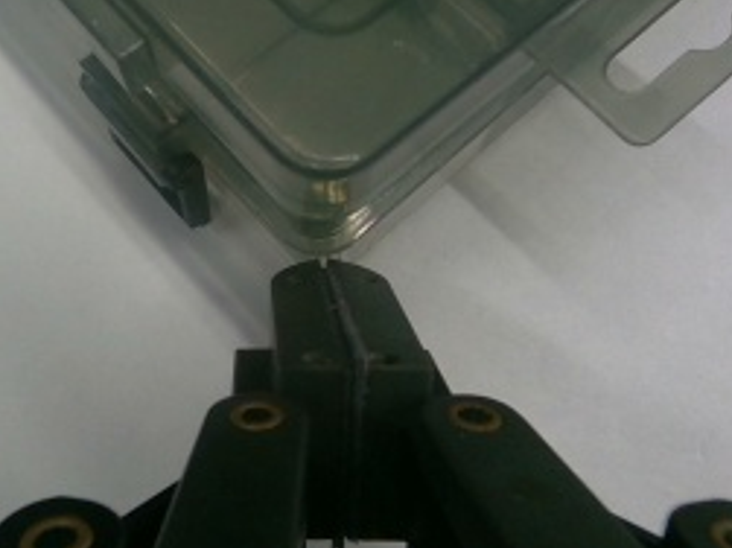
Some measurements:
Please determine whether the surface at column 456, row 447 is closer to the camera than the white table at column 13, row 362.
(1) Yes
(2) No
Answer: 1
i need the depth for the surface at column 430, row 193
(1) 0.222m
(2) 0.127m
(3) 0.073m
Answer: 2
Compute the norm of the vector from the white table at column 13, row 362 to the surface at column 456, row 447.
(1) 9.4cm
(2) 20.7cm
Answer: 1
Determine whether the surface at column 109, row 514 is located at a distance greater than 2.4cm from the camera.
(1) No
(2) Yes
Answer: 2
